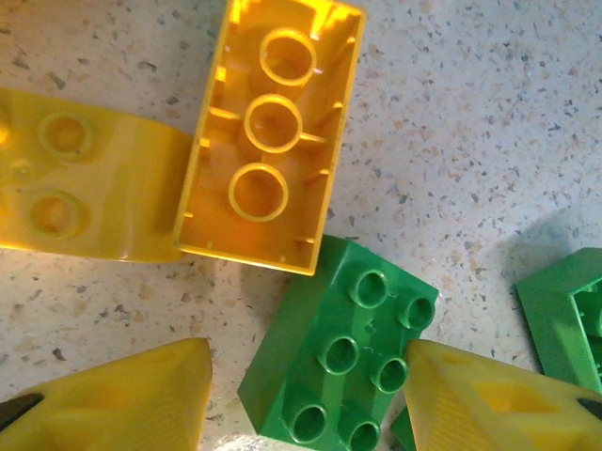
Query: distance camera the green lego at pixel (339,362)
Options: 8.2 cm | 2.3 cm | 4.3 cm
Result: 8.2 cm
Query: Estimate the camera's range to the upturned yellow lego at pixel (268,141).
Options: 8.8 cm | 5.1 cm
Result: 8.8 cm
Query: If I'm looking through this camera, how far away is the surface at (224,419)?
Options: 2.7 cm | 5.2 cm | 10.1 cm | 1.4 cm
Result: 10.1 cm
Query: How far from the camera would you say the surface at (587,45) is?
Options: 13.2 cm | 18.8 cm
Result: 13.2 cm
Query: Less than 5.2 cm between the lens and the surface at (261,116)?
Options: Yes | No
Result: No
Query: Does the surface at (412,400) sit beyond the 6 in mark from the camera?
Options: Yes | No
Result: No
